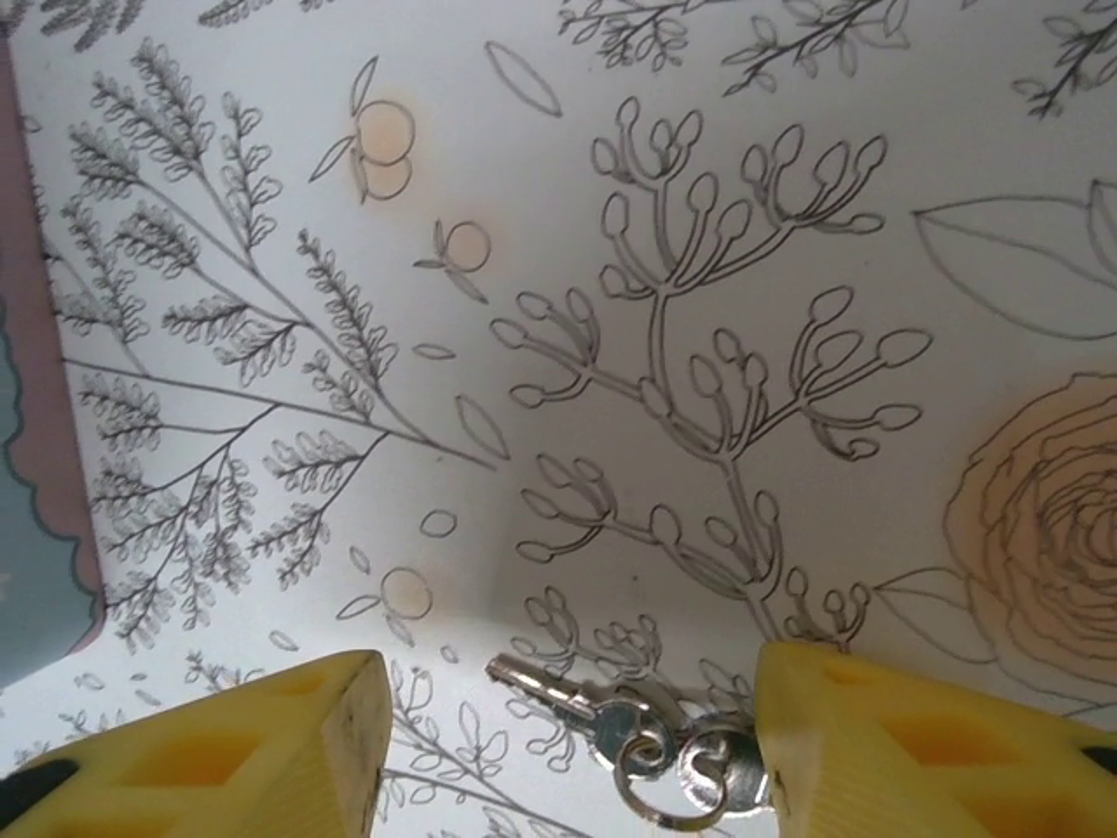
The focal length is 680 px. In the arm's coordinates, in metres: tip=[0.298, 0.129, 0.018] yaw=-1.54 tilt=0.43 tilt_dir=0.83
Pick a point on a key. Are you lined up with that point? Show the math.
Key: pixel (587, 699)
Going straight down, the gripper lands at: (588, 651)
Gap right in the image ≈ 0.000 m
Gap up in the image ≈ -0.008 m
Image right, in the arm's axes = (cos(yaw), sin(yaw)) = (cos(-1.54), sin(-1.54)) = (0.031, -1.000)
Image up, in the arm's axes = (-sin(yaw), cos(yaw)) = (1.000, 0.031)
Move = gap right × image right + gap up × image up = 0.000 × (0.031, -1.000) + (-0.008) × (1.000, 0.031) = (-0.008, 0.000) m
Goal = tip + move = (0.298, 0.129) + (-0.008, 0.000) = (0.290, 0.129) m
Distance to move = √((-0.008)² + 0.000²) = 0.008 m
Lined up (within 0.02 m)? 0.008 < 0.02, so yes
